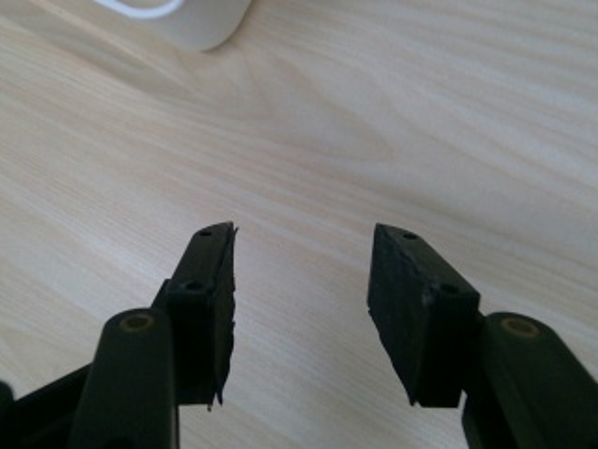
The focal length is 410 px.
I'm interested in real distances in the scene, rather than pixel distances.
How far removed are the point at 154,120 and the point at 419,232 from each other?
0.441 feet

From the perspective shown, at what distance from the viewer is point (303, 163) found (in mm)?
181

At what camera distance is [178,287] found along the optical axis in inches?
2.81

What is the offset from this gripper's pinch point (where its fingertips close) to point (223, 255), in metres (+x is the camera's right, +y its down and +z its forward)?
(-0.015, 0.000, -0.026)

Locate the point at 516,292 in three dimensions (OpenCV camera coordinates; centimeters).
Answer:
(8.5, 2.7, 16.7)

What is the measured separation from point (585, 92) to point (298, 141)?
0.111 metres

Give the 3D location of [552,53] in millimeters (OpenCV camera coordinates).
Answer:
(97, -66, 165)

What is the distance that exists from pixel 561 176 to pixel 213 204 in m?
0.143

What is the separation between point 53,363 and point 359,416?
0.526ft

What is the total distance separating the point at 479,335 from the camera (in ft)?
0.235

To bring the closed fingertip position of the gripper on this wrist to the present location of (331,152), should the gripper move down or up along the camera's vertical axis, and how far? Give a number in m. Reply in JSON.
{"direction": "up", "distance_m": 0.038}

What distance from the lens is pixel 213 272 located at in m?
0.078

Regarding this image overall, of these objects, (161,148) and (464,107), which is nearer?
(464,107)

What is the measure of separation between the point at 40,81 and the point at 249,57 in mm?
118

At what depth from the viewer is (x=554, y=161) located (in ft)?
0.541

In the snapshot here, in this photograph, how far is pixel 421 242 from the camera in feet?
0.303

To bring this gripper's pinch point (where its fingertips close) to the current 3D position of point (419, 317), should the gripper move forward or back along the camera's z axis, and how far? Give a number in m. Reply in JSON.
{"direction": "back", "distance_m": 0.037}

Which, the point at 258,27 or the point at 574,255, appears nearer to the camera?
the point at 574,255

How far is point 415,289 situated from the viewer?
7.8 cm

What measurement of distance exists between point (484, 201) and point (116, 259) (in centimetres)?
17.1

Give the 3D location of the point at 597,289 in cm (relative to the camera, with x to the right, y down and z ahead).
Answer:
(11.1, 2.4, 16.2)

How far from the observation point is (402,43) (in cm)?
17.4

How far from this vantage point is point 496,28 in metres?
0.168

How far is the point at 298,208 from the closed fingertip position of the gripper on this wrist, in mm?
70
